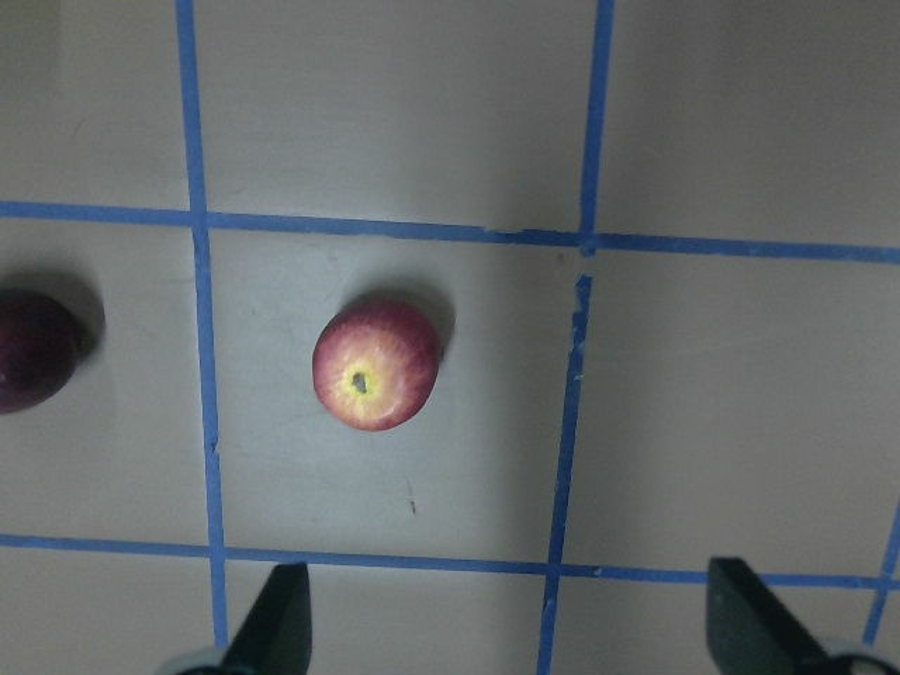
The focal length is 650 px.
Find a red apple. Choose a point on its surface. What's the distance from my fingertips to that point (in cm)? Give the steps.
Where the fingertips would meet: at (504, 574), depth: about 16.0 cm
Red apple: at (376, 357), depth: about 36.2 cm
Forward = object depth - fingertip depth = 36.2 - 16.0 = 20.2 cm
Right of the fingertips: about -5.6 cm
Down from the fingertips: about -4.8 cm
Straight-line distance = sqrt(forward^2 + right^2 + down^2) = sqrt(20.2^2 + (-5.6)^2 + (-4.8)^2) = 21.5 cm
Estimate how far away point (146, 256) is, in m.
0.409
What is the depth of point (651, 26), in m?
0.372
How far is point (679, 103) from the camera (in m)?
0.383
